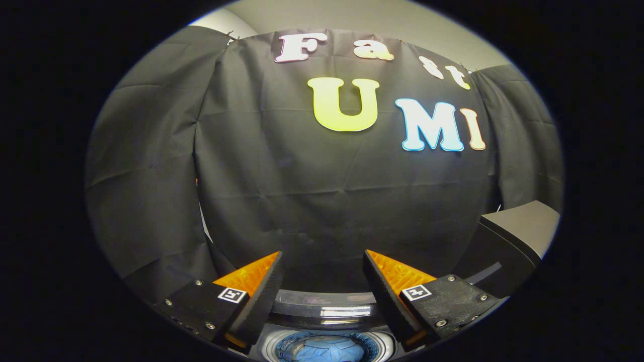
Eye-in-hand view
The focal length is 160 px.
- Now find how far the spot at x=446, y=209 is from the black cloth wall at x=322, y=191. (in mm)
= 641
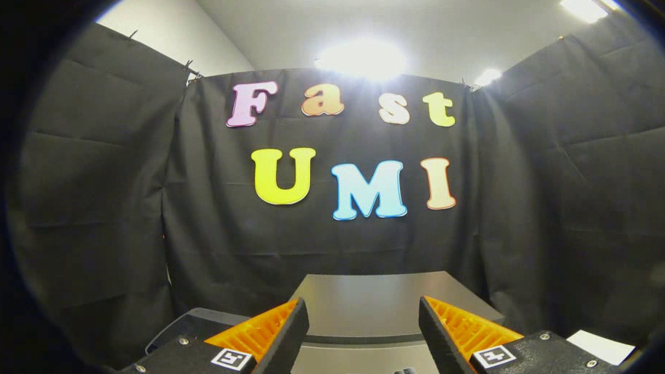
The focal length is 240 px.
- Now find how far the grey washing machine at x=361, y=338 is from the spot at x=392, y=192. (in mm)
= 912
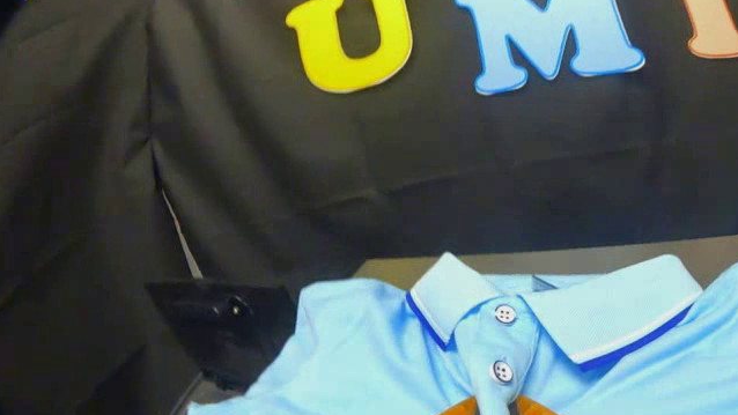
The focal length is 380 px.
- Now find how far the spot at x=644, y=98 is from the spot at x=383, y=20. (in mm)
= 607
